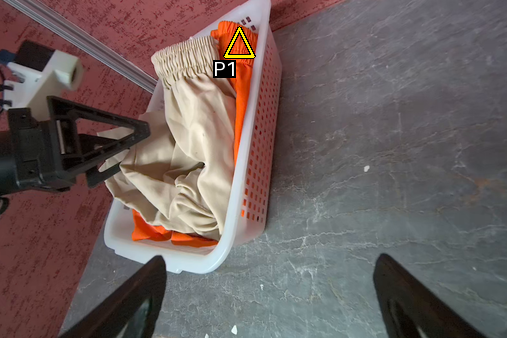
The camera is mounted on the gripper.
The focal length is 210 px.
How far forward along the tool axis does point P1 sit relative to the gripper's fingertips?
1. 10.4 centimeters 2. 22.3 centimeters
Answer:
2
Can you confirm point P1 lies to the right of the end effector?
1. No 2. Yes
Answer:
1
